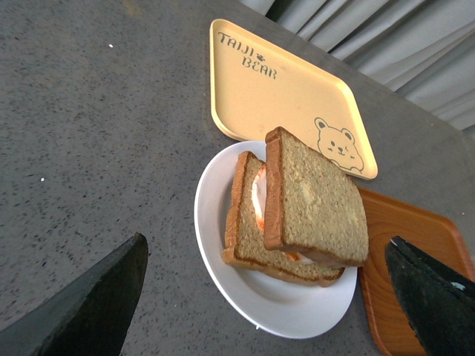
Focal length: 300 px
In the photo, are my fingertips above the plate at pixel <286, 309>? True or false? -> true
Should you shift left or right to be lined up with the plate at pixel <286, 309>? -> right
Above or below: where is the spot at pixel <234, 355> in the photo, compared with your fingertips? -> below
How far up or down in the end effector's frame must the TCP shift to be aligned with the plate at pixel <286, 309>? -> down 159 mm
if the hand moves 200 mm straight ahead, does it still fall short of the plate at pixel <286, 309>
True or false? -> false
